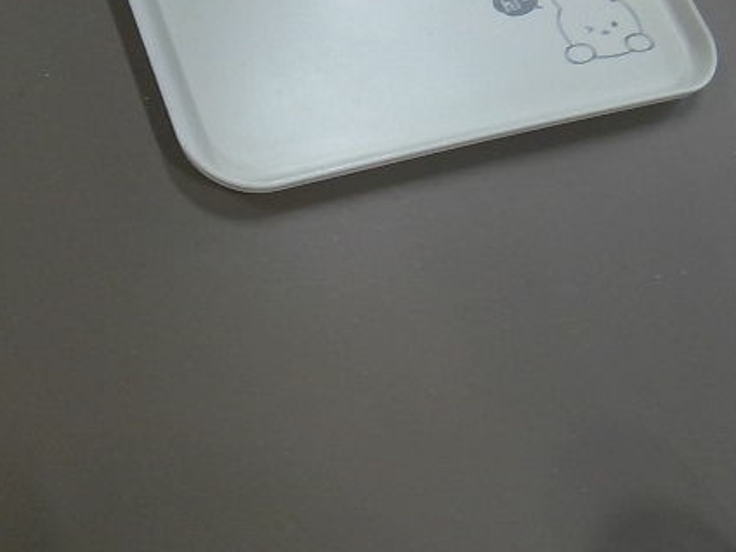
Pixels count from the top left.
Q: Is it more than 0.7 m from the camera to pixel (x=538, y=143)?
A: no
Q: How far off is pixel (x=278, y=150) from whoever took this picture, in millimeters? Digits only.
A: 373
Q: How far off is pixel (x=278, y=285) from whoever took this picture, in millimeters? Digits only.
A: 352
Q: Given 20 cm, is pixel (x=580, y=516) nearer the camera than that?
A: no
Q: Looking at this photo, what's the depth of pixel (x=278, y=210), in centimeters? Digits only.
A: 36.5
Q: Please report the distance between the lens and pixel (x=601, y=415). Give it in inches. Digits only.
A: 14.6
